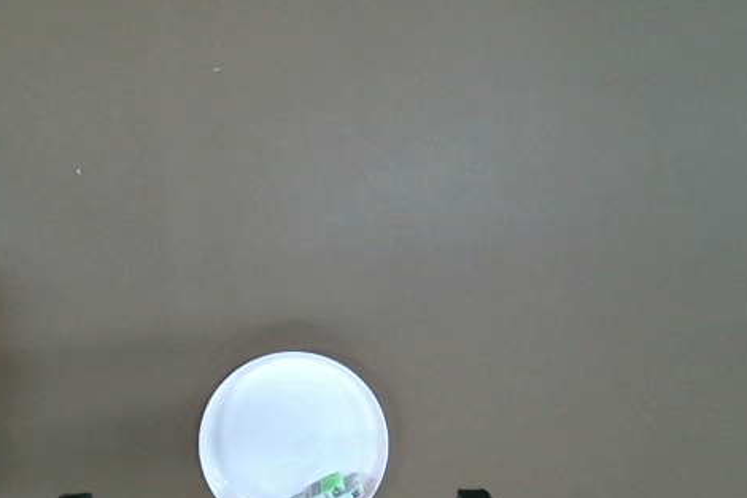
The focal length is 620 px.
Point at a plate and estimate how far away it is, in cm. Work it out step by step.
Position in the image: (293, 428)
Edge pixels: (199, 444), (387, 444)
Apparent span = 387 - 199 = 188 px
Real span ~ 18.4 cm
Depth = focal length * real span / apparent span = 620 * 18.4 / 188 = 60.7 cm
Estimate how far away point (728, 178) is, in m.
0.599
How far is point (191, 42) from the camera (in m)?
0.594
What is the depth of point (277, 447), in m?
0.612
